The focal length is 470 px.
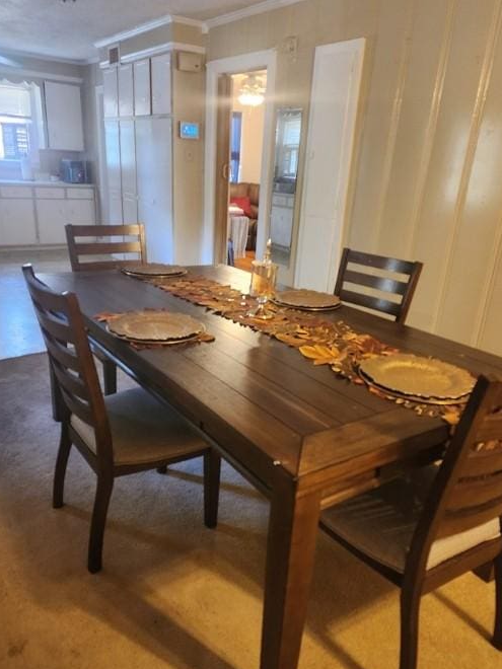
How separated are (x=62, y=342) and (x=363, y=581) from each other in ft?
4.04

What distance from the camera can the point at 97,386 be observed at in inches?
51.4

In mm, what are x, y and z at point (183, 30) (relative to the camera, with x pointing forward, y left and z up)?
(4315, 604, 2692)

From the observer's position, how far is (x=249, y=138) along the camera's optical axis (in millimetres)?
8114

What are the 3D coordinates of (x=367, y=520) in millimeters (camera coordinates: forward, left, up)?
(1200, -302, -483)

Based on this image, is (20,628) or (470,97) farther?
(470,97)

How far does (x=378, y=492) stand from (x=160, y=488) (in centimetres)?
100

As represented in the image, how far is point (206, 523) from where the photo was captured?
1.74 meters

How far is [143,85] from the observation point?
4.86 m

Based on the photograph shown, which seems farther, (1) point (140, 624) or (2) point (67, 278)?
(2) point (67, 278)

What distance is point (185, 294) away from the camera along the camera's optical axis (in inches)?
77.7

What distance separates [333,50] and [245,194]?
4720mm

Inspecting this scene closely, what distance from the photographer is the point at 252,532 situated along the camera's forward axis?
5.66 ft

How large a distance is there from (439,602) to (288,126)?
3427 mm

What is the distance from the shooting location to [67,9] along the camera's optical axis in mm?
4263

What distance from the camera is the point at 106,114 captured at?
5.67 meters

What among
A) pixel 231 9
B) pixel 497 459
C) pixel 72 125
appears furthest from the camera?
pixel 72 125

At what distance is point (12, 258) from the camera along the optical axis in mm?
5972

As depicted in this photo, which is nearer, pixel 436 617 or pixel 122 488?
pixel 436 617

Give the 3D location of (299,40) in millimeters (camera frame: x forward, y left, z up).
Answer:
(3591, -360, 2174)

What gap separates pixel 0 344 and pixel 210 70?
3060 millimetres

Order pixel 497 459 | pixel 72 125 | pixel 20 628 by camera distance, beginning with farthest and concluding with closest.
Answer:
pixel 72 125
pixel 20 628
pixel 497 459

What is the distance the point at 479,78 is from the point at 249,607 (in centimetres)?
289
